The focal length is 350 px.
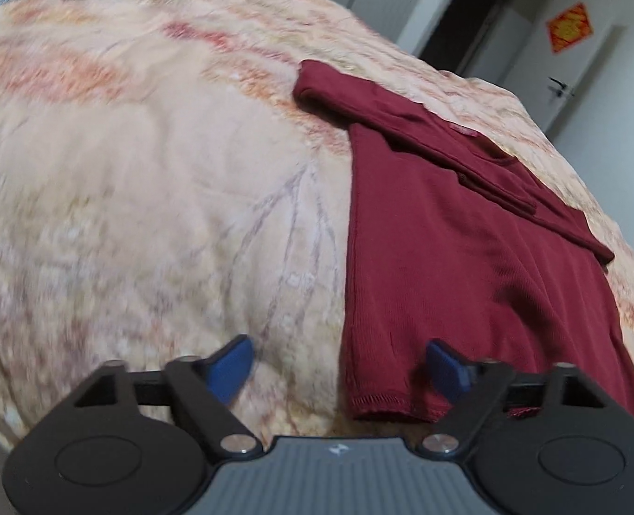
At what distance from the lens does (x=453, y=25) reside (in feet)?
10.558

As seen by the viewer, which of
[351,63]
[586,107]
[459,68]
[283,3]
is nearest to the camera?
[351,63]

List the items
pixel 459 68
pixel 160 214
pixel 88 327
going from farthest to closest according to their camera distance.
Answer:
pixel 459 68 > pixel 160 214 > pixel 88 327

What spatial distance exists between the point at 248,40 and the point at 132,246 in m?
0.467

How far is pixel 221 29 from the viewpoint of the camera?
481 millimetres

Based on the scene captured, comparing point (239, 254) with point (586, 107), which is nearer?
point (239, 254)

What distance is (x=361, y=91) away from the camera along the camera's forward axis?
1.302 feet

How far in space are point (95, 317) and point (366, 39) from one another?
4.610 feet

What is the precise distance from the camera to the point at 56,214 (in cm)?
14.2

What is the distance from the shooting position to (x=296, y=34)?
65.6 centimetres

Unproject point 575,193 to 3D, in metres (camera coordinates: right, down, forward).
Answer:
(0.608, -0.155, 0.640)

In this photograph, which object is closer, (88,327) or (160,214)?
(88,327)

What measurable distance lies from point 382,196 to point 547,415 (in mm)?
201

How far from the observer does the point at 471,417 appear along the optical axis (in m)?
0.066

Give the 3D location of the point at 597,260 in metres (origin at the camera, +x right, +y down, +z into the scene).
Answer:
(0.391, 0.005, 0.367)

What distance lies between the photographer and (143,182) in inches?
6.62

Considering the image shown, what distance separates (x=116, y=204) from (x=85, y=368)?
82 mm

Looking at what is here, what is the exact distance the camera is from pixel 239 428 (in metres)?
0.066

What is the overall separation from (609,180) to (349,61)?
6.626 feet

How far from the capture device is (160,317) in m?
0.140

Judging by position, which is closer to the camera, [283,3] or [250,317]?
[250,317]

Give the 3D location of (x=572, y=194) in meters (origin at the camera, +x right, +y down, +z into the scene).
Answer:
(0.573, -0.145, 0.615)

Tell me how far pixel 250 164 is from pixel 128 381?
0.159 meters
